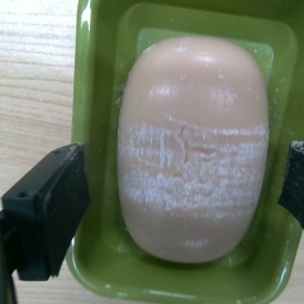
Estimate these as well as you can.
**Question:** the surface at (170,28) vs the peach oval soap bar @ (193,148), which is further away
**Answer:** the surface at (170,28)

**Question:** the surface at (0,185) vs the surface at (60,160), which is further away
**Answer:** the surface at (0,185)

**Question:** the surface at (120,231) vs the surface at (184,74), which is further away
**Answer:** the surface at (120,231)

